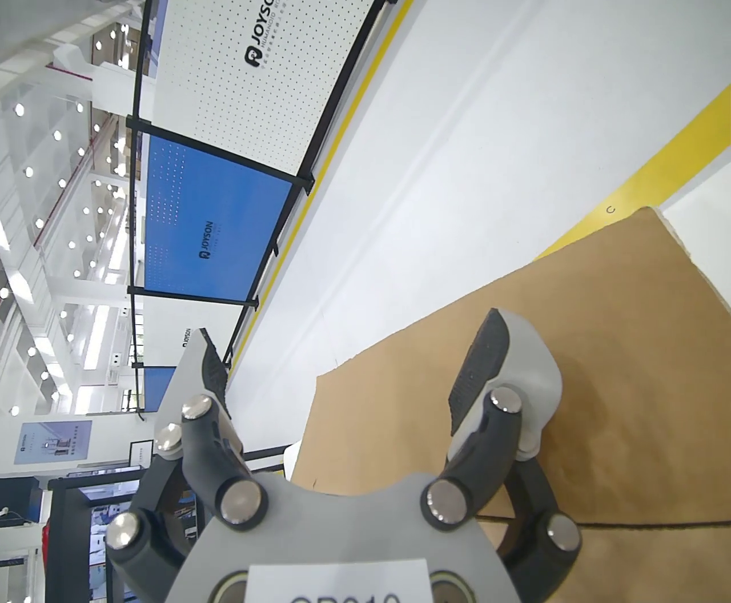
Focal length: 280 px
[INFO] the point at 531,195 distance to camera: 82.6 centimetres
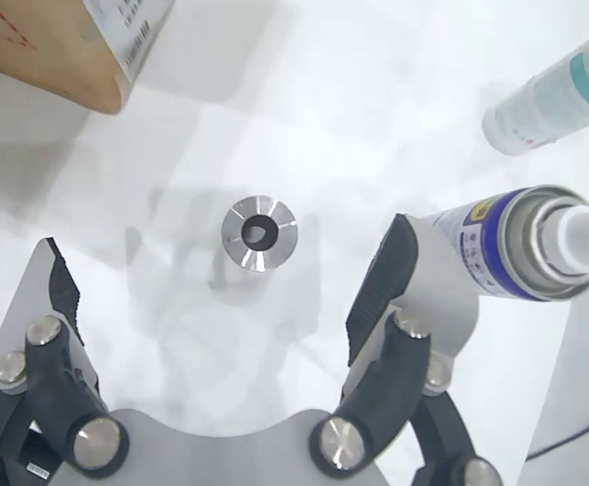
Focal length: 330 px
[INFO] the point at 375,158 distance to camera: 23.3 centimetres
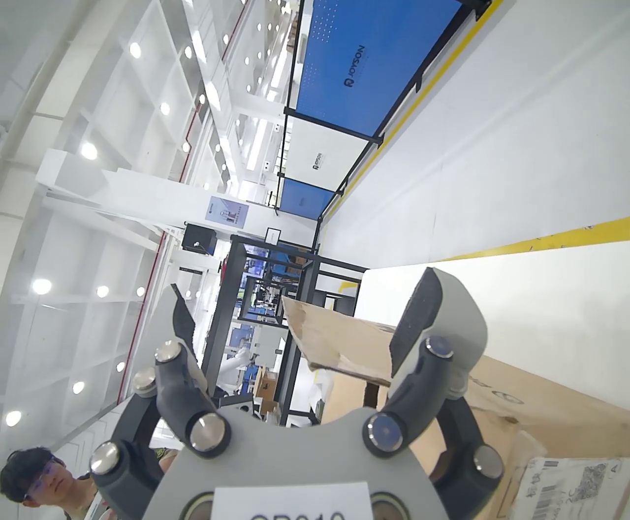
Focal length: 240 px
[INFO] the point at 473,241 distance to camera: 109.9 centimetres
